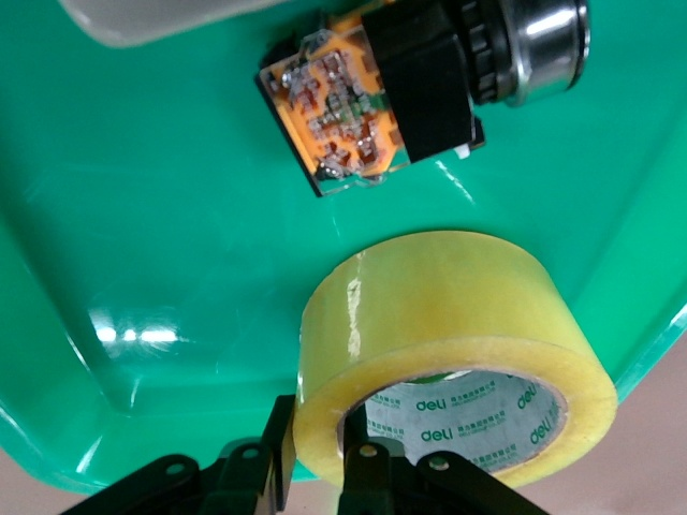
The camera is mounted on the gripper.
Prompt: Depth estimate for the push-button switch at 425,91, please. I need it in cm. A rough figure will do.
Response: 9

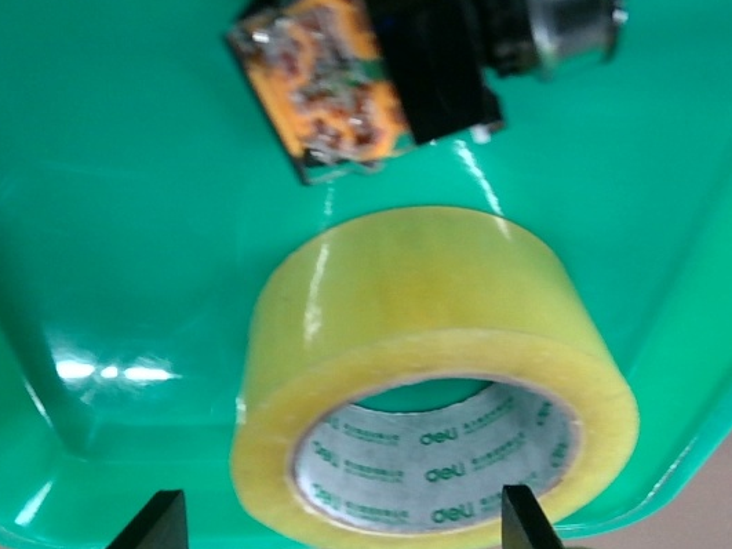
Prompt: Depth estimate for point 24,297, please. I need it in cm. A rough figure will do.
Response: 16

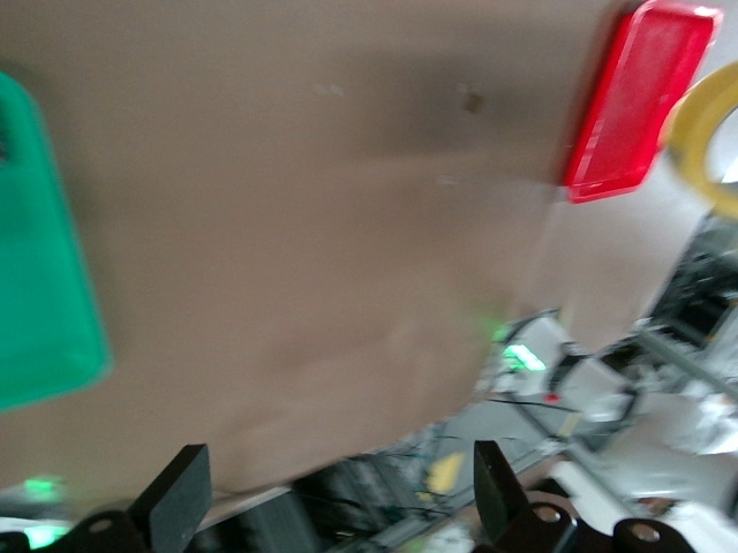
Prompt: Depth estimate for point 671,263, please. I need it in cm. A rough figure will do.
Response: 140

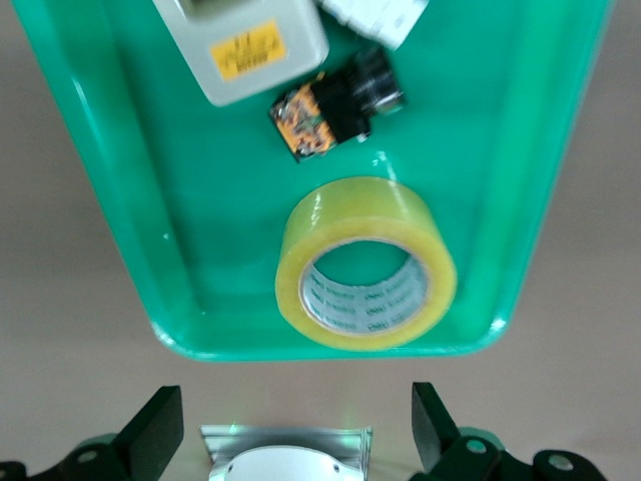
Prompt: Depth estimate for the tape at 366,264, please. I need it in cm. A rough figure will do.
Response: 29

